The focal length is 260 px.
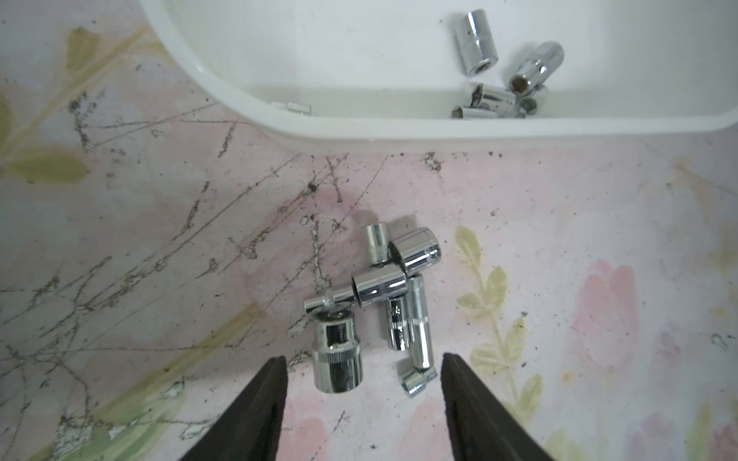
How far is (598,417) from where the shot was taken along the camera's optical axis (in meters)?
0.164

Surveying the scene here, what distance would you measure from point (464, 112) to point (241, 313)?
5.96 inches

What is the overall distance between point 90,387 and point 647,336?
316mm

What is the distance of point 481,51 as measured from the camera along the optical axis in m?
0.140

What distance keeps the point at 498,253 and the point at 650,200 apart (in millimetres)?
121

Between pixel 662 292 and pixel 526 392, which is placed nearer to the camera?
pixel 526 392

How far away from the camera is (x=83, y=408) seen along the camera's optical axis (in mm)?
114

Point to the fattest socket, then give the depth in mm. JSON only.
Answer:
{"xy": [337, 351], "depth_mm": 118}

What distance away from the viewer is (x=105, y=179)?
11.8 cm

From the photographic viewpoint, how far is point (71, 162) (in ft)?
0.379

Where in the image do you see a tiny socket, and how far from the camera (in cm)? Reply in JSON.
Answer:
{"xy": [414, 383], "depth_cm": 13.5}

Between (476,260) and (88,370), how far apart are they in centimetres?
19.6

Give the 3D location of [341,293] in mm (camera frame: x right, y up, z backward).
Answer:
(-12, -32, -129)

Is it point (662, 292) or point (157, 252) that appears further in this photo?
point (662, 292)

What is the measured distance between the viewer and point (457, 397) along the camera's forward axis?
75 mm

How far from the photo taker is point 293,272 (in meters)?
0.132

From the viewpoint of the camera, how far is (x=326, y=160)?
0.136 m

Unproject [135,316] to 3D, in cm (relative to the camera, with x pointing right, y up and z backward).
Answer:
(-10.6, -4.0, -11.9)
